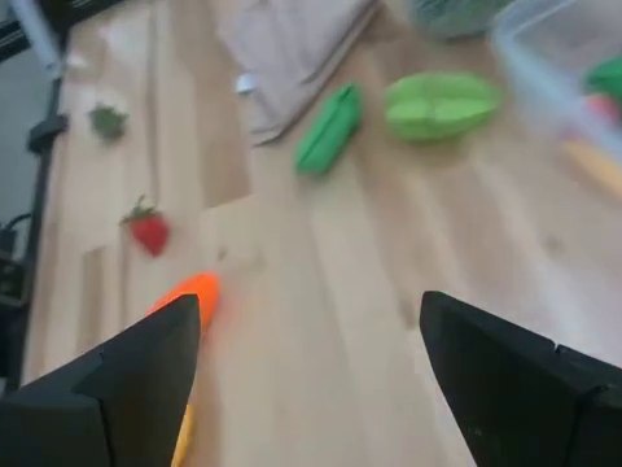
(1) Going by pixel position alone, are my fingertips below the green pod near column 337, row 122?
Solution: Yes.
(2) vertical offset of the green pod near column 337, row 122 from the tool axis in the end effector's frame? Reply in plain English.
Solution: The gripper should go 23 millimeters up.
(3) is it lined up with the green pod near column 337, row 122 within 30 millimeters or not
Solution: No
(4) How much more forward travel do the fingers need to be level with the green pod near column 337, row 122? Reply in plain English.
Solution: 248 millimeters forward.
